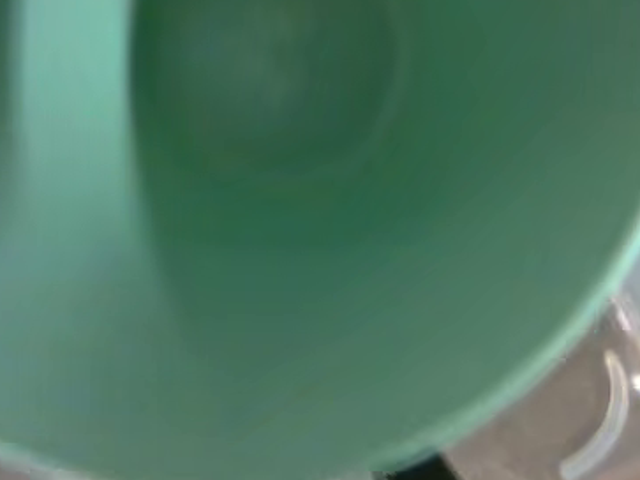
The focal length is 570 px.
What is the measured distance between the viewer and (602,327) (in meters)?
0.142

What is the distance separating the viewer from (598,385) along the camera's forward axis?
0.484ft

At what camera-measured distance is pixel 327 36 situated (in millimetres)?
130

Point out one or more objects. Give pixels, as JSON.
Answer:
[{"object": "blurred green cup", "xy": [270, 172]}]

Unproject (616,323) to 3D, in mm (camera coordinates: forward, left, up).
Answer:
(141, -75, -21)

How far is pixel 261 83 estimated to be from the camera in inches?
5.31

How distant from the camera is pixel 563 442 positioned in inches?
6.06

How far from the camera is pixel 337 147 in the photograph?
5.34 inches

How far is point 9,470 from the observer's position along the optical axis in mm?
174

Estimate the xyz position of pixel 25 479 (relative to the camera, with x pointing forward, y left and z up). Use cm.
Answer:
(17.4, 8.7, -7.1)

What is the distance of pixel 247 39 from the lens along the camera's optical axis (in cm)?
13.2
